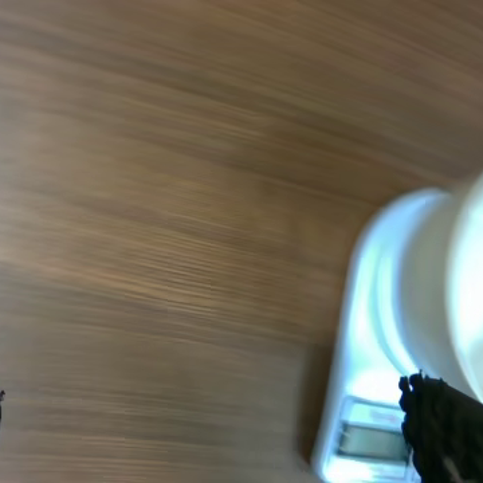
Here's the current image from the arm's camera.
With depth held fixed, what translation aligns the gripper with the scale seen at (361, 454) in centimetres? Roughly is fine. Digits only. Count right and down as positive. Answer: (+10, +19)
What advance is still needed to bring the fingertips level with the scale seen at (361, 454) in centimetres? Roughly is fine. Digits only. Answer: 13
